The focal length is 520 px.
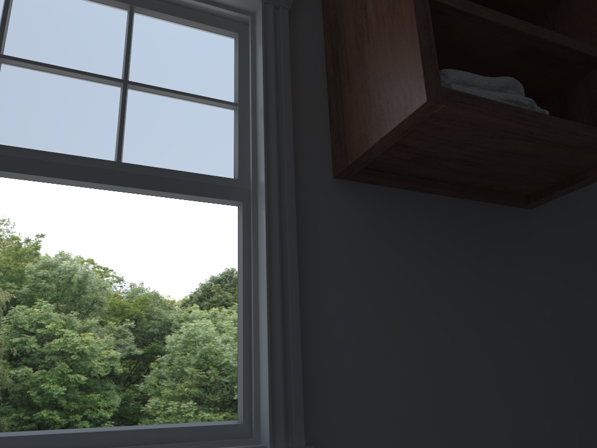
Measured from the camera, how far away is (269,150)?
45.5 inches

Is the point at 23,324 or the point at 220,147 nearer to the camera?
the point at 220,147

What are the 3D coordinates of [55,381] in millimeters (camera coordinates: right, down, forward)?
(-5532, 3593, 11779)

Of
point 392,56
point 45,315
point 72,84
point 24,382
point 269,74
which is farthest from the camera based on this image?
point 45,315

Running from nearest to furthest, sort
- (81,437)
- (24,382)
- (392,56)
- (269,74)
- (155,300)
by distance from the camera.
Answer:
(81,437) → (392,56) → (269,74) → (24,382) → (155,300)

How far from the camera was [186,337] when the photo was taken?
1311cm

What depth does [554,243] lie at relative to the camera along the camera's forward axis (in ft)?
4.88

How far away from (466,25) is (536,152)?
33 centimetres

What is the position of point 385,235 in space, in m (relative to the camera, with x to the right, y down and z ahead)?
(0.21, 0.03, 1.24)

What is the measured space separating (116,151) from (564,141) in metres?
0.95

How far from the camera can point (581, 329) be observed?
142 centimetres

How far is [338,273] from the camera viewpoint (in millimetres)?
1152

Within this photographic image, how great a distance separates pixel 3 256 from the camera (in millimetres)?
12389

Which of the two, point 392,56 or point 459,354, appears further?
point 459,354

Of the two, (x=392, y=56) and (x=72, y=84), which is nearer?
(x=392, y=56)

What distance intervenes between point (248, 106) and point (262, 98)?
0.09 metres

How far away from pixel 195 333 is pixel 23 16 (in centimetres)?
1113

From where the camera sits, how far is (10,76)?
8.96 feet

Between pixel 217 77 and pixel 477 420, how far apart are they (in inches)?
102

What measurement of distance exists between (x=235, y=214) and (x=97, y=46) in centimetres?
1183

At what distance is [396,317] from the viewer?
3.87 ft

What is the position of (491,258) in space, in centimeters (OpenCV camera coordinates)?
(51, 9, 136)

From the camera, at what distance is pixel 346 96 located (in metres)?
1.21
